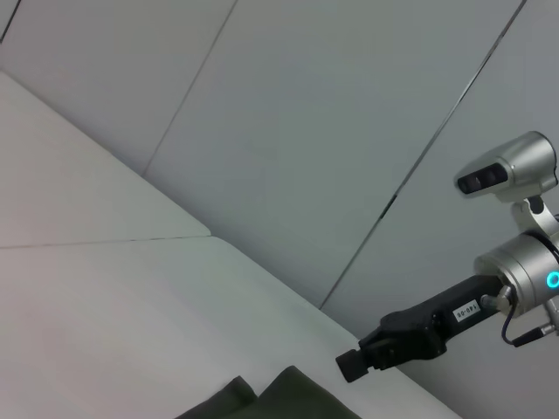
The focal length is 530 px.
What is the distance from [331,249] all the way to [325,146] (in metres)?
0.164

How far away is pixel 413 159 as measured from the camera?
0.798 metres

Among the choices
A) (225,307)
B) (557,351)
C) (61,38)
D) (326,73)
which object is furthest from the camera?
(61,38)

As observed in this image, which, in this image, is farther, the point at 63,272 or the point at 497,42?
the point at 497,42

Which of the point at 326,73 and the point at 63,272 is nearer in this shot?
the point at 63,272

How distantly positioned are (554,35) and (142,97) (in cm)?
65.4

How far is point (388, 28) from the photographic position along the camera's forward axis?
0.807m

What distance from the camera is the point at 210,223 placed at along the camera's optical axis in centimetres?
91.3

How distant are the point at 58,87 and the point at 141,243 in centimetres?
50.3

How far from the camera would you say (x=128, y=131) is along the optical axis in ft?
3.157

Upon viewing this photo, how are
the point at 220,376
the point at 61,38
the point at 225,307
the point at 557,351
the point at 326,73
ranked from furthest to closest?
the point at 61,38
the point at 326,73
the point at 557,351
the point at 225,307
the point at 220,376

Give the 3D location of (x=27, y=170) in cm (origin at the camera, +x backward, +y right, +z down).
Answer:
(-66.5, -30.5, -5.3)

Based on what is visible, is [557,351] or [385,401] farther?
[557,351]

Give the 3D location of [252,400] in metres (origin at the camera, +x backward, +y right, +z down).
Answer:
(-0.452, -0.018, 0.158)

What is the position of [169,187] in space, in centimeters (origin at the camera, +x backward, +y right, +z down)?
(-93.8, -18.4, -4.6)

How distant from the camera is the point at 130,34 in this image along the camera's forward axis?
3.123 feet

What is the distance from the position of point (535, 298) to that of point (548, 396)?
1.134 feet

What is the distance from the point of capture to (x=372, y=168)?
81.9cm

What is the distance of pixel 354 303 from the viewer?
83.3cm

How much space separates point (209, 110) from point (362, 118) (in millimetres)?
265

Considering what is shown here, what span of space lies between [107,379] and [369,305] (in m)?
0.512

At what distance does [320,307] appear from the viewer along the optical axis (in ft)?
2.791

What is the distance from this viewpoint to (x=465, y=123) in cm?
77.3
